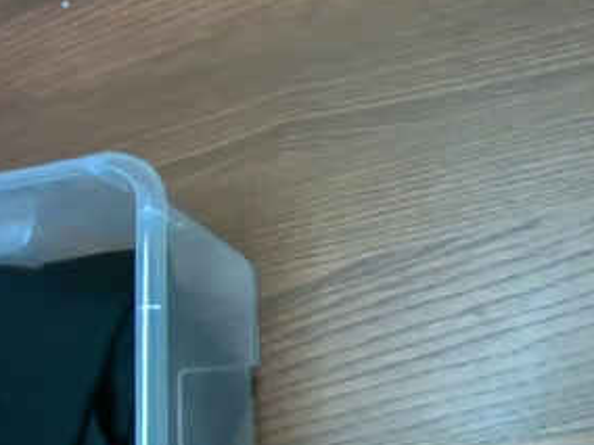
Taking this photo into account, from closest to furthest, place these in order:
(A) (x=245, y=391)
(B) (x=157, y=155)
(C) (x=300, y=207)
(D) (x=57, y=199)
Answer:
(D) (x=57, y=199)
(A) (x=245, y=391)
(C) (x=300, y=207)
(B) (x=157, y=155)

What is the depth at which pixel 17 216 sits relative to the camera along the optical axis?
0.380 m

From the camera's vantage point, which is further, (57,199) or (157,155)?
(157,155)

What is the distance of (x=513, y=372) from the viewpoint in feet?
1.200

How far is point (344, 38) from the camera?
0.462 m

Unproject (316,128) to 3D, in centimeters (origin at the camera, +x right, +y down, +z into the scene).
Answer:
(1.5, -6.1, 45.3)

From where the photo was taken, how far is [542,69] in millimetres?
403

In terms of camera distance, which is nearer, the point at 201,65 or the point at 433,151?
the point at 433,151

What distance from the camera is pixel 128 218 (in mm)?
371

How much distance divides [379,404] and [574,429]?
0.369 ft

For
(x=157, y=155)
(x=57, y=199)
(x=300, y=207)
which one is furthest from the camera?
(x=157, y=155)

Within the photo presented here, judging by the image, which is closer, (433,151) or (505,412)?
(505,412)

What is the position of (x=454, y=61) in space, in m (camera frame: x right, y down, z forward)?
(0.101, -0.102, 0.427)

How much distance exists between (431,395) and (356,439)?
5.2 cm

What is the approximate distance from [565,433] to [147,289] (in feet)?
0.750

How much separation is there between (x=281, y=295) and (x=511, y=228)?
5.84 inches

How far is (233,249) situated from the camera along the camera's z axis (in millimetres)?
429

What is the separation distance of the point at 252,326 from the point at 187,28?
22.4 centimetres

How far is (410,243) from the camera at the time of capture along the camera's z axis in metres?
0.408

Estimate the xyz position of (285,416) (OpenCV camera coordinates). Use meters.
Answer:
(-0.006, 0.117, 0.412)

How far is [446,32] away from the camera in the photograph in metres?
0.434

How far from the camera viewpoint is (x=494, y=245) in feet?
1.272

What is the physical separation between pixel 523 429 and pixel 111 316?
8.91 inches
